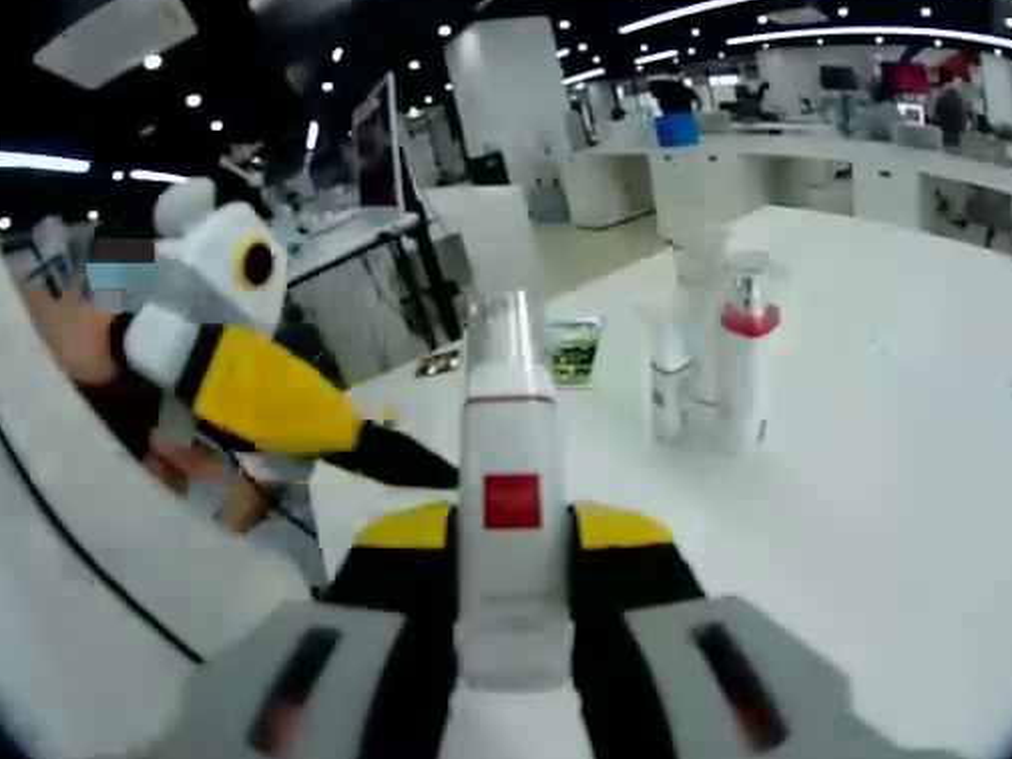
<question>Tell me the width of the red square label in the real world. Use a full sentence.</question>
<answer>In reality, the red square label is 14 mm wide.</answer>
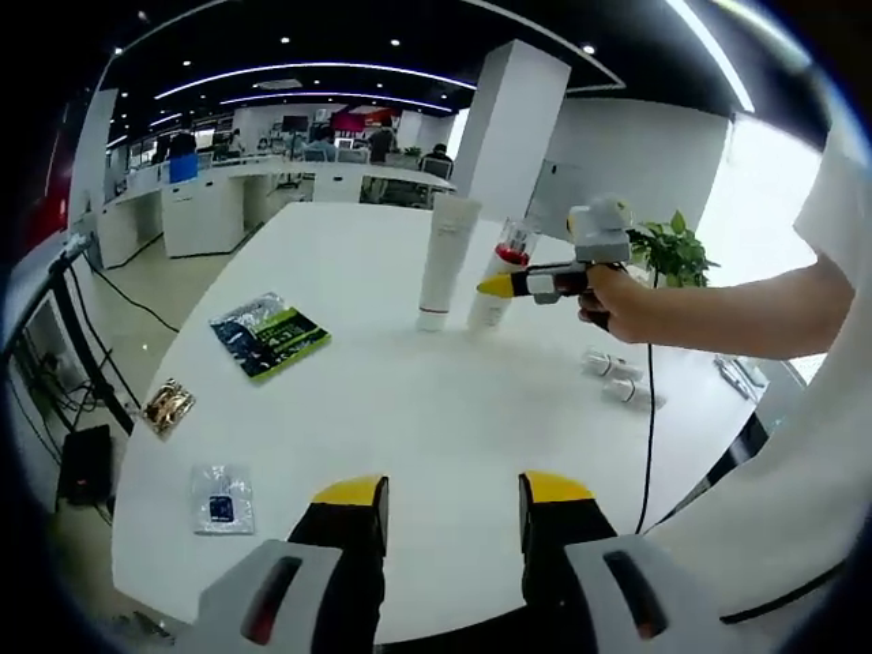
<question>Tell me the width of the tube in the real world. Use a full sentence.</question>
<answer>In reality, the tube is 46 mm wide.</answer>
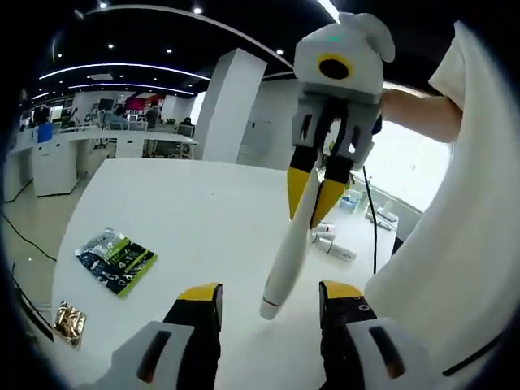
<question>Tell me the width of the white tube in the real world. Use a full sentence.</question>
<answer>In reality, the white tube is 24 mm wide.</answer>
